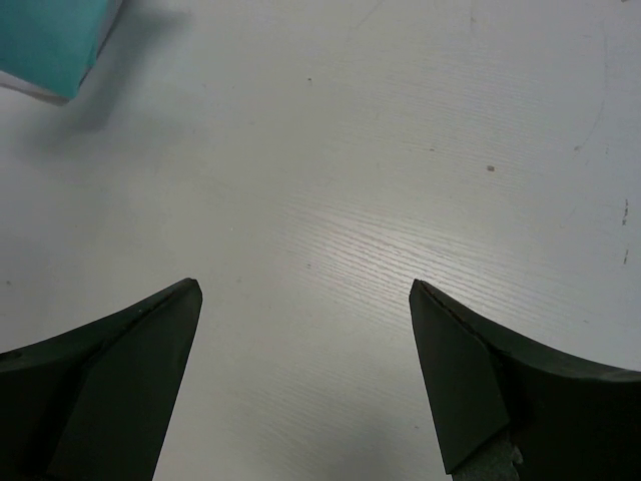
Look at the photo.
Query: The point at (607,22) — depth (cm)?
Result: Approximately 36 cm.
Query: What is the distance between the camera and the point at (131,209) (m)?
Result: Approximately 0.43 m.
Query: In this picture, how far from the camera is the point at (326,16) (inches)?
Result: Approximately 17 in.
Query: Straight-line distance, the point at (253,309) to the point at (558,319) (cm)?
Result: Approximately 26 cm.
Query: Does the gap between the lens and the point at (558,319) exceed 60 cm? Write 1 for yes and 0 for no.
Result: 0
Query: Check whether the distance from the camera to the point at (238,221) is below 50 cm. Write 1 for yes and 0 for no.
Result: 1
